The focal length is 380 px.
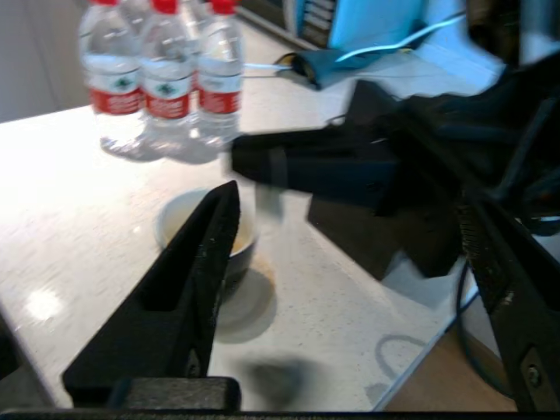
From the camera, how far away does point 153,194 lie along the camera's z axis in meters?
0.510

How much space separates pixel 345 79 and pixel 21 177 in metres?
0.616

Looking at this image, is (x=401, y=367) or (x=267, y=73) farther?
(x=267, y=73)

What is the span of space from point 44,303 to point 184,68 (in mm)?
309

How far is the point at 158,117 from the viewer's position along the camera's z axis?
525 millimetres

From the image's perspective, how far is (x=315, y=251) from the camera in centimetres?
47.6

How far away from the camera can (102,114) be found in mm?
512

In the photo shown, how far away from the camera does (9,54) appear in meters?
1.498

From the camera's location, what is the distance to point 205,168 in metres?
0.556

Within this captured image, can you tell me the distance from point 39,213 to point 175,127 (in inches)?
7.63

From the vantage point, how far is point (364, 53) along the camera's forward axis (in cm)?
86.8

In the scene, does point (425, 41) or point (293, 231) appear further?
point (425, 41)

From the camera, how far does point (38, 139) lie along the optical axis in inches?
21.73

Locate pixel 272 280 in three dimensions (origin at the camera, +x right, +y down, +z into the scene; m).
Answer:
(-0.008, 0.080, 0.436)

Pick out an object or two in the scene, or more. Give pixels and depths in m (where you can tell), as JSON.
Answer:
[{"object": "cup", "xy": [179, 216]}, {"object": "grey-green tea bag", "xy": [276, 376], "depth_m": 0.359}]

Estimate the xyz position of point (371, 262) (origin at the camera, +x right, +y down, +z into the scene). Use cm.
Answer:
(10.8, 6.2, 44.4)

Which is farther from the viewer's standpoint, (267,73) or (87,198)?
(267,73)

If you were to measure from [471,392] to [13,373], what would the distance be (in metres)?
1.275
